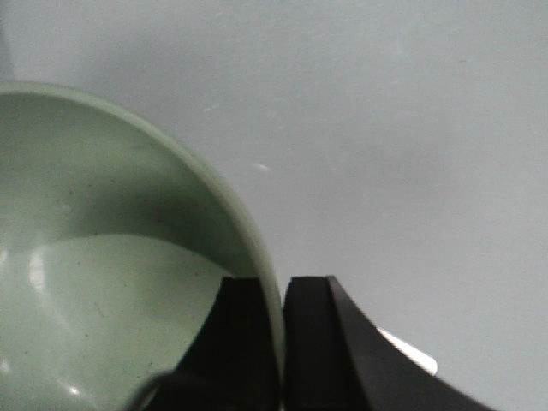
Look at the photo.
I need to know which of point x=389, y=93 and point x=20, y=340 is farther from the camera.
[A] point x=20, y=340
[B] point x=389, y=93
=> B
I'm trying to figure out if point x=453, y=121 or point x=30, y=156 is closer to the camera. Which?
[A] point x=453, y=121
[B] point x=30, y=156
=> B
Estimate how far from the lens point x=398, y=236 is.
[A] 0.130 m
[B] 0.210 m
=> B
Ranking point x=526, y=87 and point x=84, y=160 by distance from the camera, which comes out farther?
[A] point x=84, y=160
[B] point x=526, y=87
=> B
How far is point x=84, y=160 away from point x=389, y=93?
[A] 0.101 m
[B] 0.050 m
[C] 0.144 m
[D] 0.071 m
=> C
